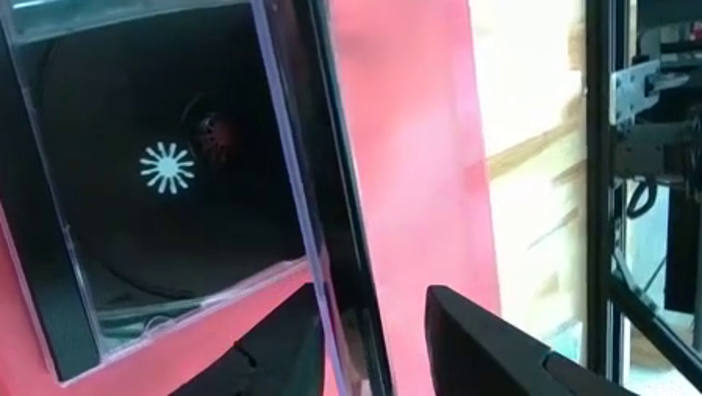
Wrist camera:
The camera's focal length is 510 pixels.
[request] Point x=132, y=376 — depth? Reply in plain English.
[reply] Around 0.170 m.
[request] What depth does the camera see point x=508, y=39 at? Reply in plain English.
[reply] Roughly 0.372 m from the viewpoint.
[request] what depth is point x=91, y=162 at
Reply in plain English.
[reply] 0.151 m, roughly.
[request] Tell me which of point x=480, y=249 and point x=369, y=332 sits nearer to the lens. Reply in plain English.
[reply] Point x=369, y=332 is closest.
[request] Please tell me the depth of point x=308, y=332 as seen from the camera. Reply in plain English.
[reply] 0.080 m or so.
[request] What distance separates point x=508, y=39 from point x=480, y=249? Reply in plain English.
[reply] About 0.153 m, straight-line.
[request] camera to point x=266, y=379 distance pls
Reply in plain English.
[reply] The depth is 0.063 m.
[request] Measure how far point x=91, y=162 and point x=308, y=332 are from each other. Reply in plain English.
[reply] It's about 0.107 m.
